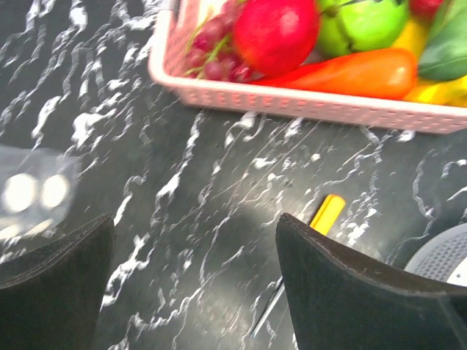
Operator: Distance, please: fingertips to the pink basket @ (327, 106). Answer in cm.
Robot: The Euclidean distance from the gripper fingertips to the pink basket @ (327, 106) is 18.1 centimeters.
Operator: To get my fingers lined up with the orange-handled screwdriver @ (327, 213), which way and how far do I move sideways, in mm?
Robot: The side-to-side move that centers the gripper on the orange-handled screwdriver @ (327, 213) is 125 millimeters to the right.
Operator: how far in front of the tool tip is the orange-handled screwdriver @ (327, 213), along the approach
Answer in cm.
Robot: The along-axis distance from the fingertips to the orange-handled screwdriver @ (327, 213) works out to 8.7 centimeters.
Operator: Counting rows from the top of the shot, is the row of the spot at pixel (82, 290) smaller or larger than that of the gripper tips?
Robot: The row number is larger for the spot at pixel (82, 290).
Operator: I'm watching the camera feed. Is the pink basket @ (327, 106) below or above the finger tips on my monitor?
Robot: In the picture, the pink basket @ (327, 106) is above the finger tips.
